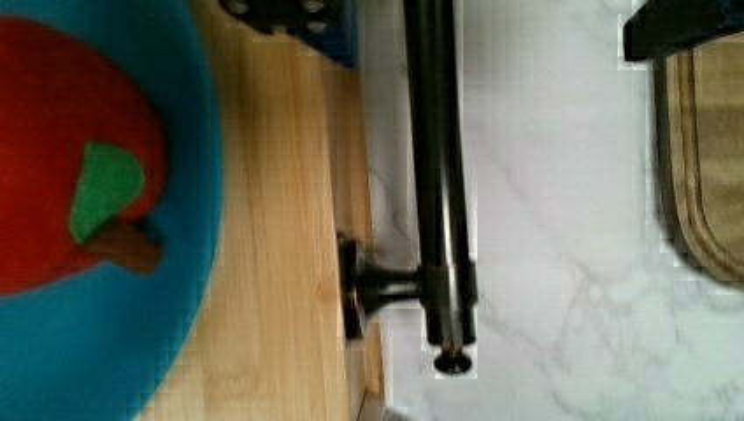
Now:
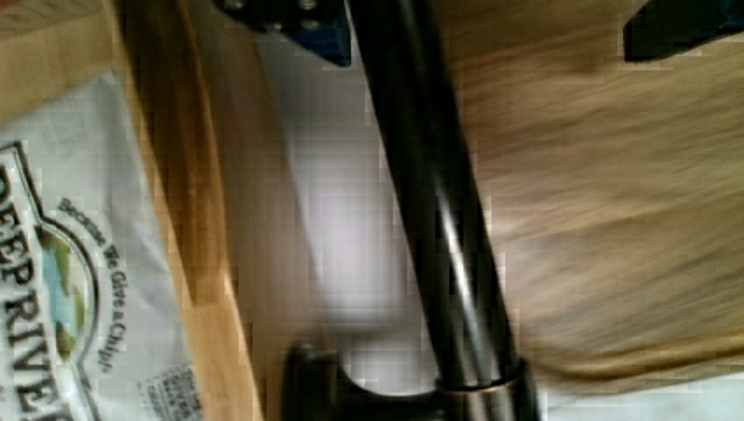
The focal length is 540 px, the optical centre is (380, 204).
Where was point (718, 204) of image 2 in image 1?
out of view
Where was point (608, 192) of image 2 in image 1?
out of view
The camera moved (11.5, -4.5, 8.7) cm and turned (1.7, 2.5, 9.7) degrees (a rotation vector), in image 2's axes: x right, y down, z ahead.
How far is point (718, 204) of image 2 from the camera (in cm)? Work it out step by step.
Same point in image 1: out of view, so can't triangulate
Depth by eye ≈ 20.5 cm
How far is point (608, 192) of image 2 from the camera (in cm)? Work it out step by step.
Same point in image 1: out of view, so can't triangulate
Depth by eye ≈ 20.7 cm
